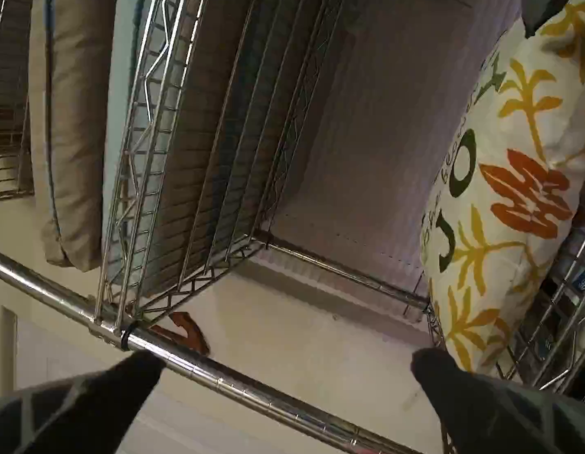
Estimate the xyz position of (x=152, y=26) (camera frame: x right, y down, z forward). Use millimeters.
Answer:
(-106, -154, 297)

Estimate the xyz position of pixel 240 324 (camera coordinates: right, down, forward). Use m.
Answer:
(-0.122, 0.224, 0.914)

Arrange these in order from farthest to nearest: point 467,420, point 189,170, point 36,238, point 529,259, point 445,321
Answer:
1. point 36,238
2. point 189,170
3. point 445,321
4. point 529,259
5. point 467,420

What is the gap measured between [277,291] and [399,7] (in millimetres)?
631

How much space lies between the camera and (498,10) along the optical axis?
2.393 feet

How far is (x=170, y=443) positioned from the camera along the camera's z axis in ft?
3.59

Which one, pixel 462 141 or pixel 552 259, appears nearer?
pixel 552 259

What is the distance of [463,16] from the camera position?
74.9 cm

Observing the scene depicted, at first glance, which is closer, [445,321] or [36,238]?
[445,321]

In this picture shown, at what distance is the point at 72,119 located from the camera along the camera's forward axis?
39.0cm

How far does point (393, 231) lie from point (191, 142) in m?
0.57

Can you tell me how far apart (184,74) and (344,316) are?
0.63m

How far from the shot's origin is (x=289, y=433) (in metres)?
0.95

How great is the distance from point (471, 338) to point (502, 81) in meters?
0.20

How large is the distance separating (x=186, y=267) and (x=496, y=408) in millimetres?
477

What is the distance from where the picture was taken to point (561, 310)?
309mm

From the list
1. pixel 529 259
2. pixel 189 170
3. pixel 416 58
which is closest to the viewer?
pixel 529 259

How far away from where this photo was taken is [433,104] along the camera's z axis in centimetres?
79.9

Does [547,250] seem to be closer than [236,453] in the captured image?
Yes

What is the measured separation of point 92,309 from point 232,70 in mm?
291

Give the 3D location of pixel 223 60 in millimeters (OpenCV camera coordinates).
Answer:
(-71, -175, 418)

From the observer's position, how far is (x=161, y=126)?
1.177 ft

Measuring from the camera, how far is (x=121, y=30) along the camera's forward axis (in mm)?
359
